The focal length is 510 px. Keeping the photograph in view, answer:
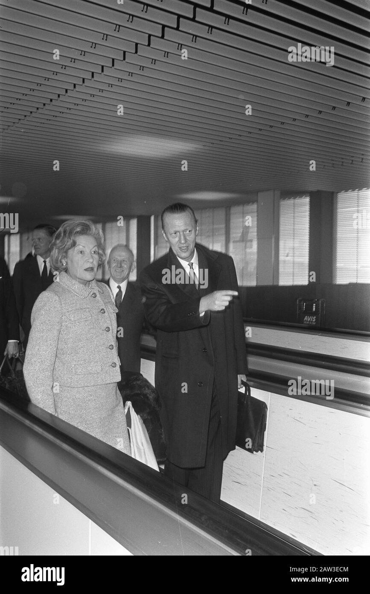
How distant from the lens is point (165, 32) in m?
4.47

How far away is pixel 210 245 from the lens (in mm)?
17234

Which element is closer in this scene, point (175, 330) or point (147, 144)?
point (175, 330)

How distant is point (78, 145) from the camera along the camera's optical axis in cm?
815

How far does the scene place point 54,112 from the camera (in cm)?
655

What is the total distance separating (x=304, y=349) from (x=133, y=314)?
2.44m

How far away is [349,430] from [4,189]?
12.5m

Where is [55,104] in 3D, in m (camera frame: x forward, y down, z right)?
(6.29, -2.38, -1.59)

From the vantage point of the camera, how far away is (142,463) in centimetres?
139

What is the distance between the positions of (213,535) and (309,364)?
1.66m

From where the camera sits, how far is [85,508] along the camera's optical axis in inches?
51.5

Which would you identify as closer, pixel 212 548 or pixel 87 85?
pixel 212 548

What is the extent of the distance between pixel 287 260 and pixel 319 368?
36.2ft

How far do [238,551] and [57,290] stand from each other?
116cm

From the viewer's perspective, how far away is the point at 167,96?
6.11 m

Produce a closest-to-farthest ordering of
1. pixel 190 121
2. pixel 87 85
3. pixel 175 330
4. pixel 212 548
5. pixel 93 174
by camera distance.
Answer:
1. pixel 212 548
2. pixel 175 330
3. pixel 87 85
4. pixel 190 121
5. pixel 93 174

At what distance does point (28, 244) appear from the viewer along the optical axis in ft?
75.3

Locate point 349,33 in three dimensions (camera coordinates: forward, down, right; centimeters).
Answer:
(452, -233, 145)

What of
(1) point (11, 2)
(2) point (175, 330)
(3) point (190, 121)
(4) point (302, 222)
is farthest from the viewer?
(4) point (302, 222)

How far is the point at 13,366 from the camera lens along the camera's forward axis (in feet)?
11.0

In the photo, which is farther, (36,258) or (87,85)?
(87,85)

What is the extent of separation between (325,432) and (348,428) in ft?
0.52

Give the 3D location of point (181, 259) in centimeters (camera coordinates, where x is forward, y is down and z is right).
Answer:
(243, -18, -2)
